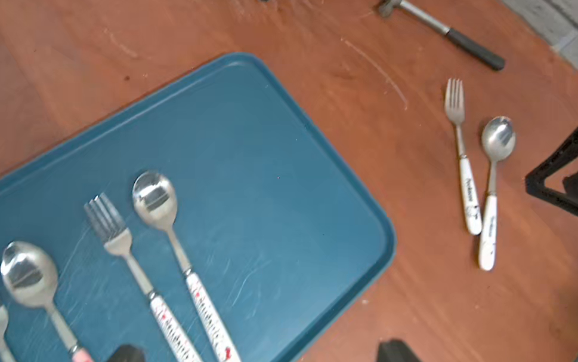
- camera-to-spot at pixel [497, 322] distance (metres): 0.426
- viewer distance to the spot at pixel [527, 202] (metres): 0.477
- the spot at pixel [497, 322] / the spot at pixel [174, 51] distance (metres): 0.429
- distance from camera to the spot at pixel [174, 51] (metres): 0.446
